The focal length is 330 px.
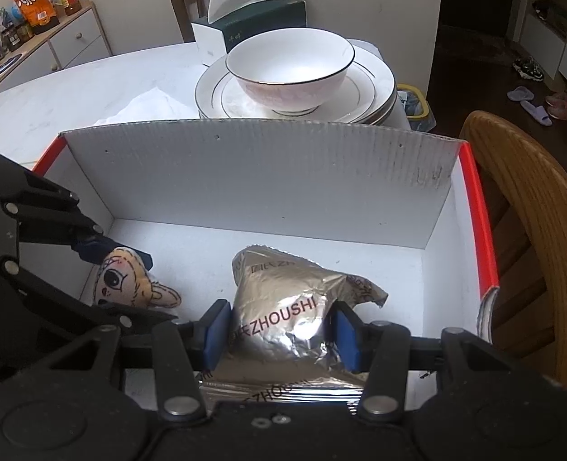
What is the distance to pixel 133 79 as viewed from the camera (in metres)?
0.472

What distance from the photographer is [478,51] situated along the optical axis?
1.908 m

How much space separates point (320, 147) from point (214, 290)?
12.9cm

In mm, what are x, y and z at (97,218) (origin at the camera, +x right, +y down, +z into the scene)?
(-165, -11, 268)

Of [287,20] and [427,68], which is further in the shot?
[427,68]

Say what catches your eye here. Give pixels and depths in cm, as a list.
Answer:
- box (271, 173): 21.3 cm
- foil packet (289, 305): 13.3 cm

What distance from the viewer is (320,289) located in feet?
0.443

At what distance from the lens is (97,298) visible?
0.177 m

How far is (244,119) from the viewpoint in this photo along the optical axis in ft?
0.603

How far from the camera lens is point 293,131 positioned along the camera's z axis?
0.603 ft

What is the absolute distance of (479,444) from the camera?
4.1 cm

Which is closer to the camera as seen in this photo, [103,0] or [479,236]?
[479,236]

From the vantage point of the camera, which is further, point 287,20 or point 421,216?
point 287,20

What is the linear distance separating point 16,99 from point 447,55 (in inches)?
93.04

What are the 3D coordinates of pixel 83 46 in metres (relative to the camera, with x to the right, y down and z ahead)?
(-0.762, -0.698, 0.977)

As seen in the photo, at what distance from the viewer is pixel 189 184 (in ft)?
0.774

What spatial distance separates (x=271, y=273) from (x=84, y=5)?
1438 millimetres

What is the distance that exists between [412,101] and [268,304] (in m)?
1.226
